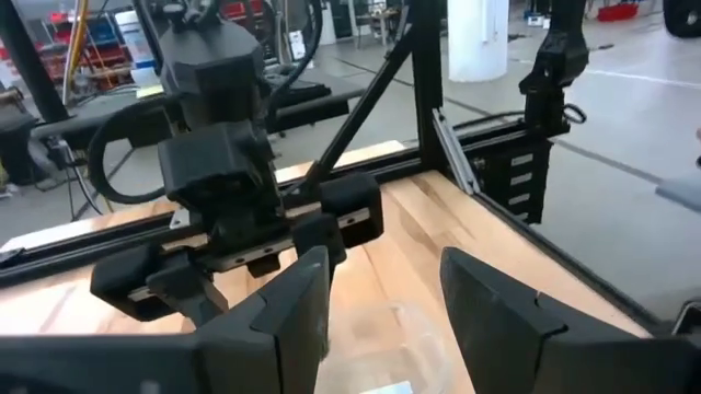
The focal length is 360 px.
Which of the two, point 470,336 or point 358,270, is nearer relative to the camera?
point 470,336

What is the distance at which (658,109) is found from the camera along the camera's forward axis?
8.433 ft

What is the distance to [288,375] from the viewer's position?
65mm

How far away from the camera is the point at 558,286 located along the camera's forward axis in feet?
1.28

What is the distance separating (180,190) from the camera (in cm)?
19.2

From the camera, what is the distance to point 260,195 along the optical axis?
216mm

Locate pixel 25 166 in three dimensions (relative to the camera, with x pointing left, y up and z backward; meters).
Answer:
(2.606, 0.263, -2.790)

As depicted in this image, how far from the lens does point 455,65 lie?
11.555ft

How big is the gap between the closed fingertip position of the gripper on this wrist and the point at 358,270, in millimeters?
362

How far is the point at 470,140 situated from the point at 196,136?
1.784ft

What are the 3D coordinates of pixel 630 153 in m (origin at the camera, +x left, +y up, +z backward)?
(-1.652, 0.276, -2.098)

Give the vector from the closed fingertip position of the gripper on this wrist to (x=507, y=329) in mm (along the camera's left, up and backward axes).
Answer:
(-20, -6, 41)

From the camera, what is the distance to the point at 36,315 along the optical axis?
46.5 cm

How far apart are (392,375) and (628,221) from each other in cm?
178.4

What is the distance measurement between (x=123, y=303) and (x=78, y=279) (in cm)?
41.1

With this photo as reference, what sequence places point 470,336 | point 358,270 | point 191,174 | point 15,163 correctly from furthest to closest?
point 15,163 → point 358,270 → point 191,174 → point 470,336

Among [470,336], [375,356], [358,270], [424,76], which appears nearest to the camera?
[470,336]

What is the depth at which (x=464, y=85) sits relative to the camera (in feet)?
11.40

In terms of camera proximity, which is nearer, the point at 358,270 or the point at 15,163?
the point at 358,270

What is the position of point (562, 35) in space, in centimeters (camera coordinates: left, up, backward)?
(-33.3, 26.2, -56.0)

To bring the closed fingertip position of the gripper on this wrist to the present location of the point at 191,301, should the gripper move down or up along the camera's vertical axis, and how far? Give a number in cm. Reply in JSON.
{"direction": "down", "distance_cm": 4.3}

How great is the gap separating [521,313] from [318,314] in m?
0.05

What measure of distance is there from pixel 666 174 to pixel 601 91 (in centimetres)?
153.7

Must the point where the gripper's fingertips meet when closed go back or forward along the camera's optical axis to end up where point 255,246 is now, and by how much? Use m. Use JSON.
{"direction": "forward", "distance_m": 0.121}

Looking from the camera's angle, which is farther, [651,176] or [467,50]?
[467,50]

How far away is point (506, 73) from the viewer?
11.735ft

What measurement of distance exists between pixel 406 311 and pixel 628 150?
7.928 ft
